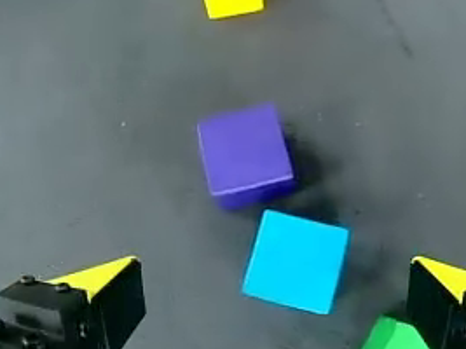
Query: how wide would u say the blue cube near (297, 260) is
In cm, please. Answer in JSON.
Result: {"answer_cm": 3.0}
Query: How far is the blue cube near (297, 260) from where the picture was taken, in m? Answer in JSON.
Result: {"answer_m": 0.116}
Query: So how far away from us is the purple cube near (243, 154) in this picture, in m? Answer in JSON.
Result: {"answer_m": 0.131}
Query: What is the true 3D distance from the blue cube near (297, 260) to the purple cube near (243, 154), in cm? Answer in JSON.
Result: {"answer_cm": 4.2}
